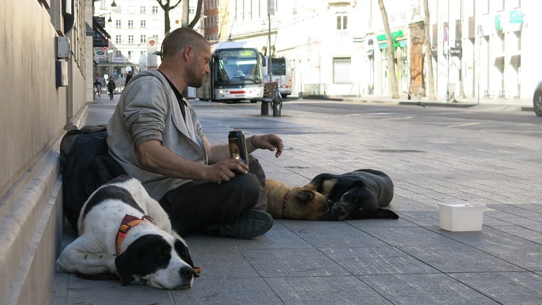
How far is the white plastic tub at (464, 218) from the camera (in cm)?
595.7
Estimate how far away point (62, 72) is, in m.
7.031
